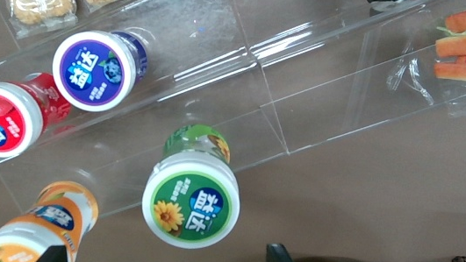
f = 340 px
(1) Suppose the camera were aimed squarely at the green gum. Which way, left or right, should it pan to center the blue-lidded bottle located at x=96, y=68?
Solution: Left
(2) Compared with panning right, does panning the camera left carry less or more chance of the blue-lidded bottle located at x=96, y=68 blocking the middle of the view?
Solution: More
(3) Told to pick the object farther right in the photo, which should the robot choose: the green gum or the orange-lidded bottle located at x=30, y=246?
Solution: The green gum
